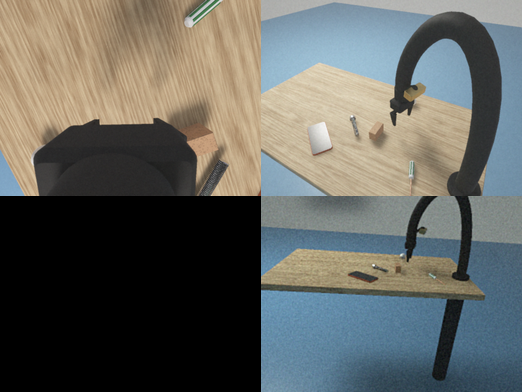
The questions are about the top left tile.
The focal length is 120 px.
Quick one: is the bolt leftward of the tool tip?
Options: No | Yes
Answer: No
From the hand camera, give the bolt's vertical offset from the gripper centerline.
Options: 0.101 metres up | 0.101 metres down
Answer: 0.101 metres down
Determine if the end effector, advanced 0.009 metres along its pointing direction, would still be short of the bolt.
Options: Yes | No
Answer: Yes
